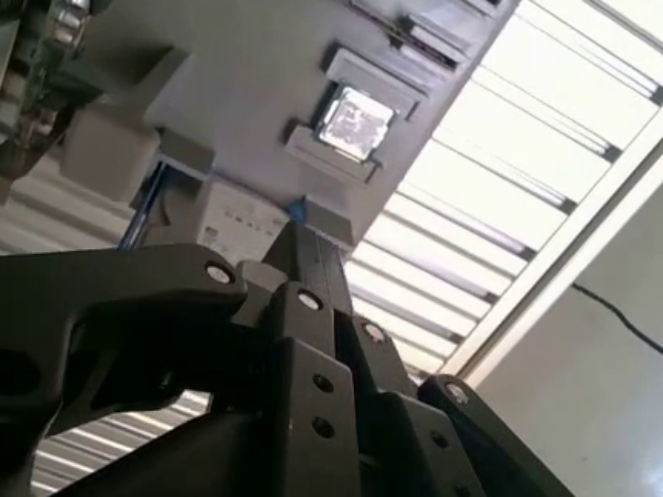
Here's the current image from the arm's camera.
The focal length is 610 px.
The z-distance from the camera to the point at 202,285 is 103 millimetres.
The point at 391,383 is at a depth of 108 millimetres.
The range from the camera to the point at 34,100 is 272 millimetres.
